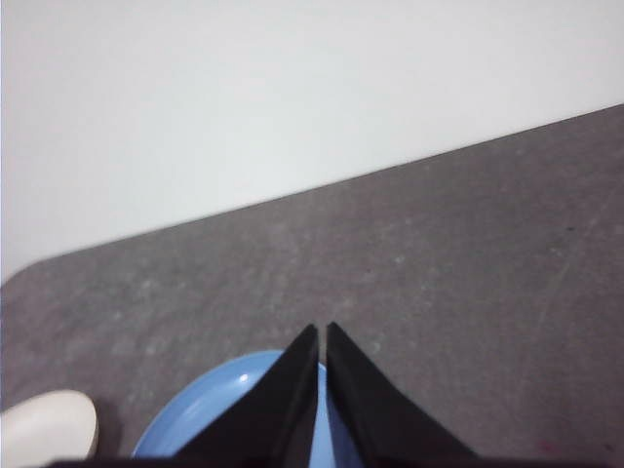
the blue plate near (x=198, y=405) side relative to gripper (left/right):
left
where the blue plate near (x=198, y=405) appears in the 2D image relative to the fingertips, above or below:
below
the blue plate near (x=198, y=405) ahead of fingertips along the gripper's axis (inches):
9.3
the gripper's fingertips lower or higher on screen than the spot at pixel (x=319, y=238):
lower
